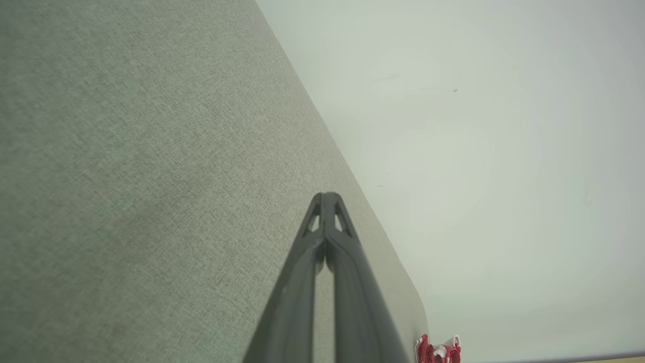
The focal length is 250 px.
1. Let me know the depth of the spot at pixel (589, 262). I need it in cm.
69.6cm
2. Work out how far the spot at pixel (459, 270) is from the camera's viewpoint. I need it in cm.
81.0cm
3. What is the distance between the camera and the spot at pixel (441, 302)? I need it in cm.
92.4cm
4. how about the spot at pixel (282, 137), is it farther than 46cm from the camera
no
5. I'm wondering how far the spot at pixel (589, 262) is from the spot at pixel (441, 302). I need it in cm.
47.7cm
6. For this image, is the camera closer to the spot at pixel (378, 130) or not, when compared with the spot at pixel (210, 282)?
no
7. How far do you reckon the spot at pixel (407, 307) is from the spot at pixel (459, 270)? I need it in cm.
43.8cm
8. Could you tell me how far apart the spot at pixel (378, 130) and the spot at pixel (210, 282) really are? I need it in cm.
51.6cm
